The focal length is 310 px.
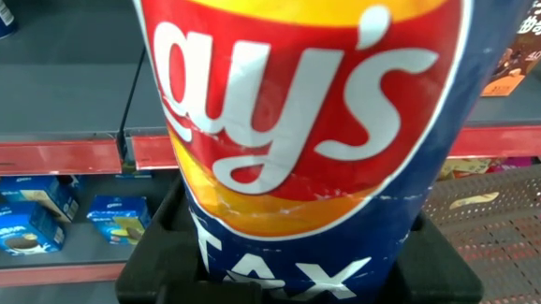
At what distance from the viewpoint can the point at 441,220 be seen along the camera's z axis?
45.8cm

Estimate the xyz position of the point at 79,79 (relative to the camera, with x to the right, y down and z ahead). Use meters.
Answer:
(-0.248, -0.093, 0.382)

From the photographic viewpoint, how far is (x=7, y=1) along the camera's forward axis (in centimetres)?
47.9

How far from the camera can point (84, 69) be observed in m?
0.394

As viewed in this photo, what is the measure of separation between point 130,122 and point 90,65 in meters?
0.132

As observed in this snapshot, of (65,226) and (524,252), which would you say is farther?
(65,226)

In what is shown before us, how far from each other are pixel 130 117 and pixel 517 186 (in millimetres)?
533

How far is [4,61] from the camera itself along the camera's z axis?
1.298 feet

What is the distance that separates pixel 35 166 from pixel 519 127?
0.593 metres

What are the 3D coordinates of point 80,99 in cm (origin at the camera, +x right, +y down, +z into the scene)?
(-23.2, -6.4, 36.1)

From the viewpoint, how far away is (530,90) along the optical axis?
1.400ft

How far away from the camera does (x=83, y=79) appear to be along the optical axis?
15.11 inches

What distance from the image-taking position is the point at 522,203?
18.30 inches

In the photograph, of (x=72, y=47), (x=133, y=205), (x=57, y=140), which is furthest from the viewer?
(x=133, y=205)

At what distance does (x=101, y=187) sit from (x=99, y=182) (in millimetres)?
16

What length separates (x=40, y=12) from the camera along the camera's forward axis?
466 mm

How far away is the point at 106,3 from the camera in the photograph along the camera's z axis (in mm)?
482

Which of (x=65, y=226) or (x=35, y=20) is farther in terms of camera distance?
(x=65, y=226)

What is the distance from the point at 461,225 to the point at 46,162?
1.865 feet

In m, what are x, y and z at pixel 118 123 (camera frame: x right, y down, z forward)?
(-0.174, -0.033, 0.341)

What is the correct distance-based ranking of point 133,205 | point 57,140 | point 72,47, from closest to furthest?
point 57,140 → point 72,47 → point 133,205

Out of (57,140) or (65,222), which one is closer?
(57,140)

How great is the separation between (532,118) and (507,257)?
0.197 meters
